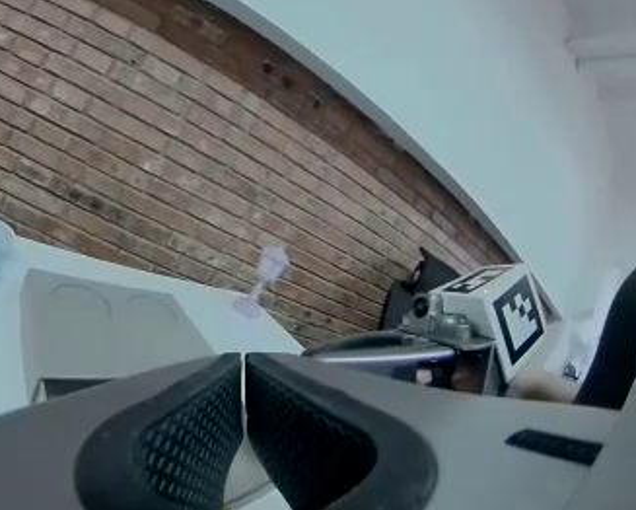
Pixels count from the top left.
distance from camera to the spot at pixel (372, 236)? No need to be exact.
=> 1126 mm
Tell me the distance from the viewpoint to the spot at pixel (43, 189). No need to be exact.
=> 540 mm
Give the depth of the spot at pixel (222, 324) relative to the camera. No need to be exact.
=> 596 mm
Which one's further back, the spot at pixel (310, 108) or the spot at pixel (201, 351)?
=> the spot at pixel (310, 108)
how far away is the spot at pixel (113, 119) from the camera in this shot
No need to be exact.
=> 578 mm
